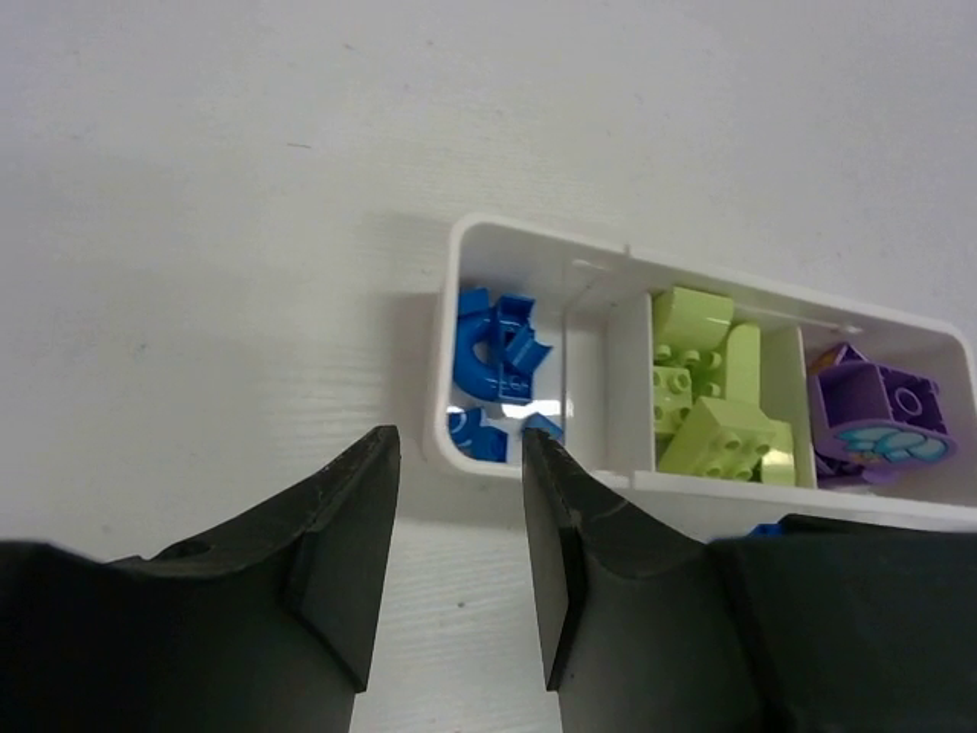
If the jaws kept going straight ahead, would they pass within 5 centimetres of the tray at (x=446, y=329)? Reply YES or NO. YES
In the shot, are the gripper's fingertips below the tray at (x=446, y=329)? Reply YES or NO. YES
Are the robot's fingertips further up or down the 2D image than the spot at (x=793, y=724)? up
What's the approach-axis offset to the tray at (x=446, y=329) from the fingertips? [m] 0.062
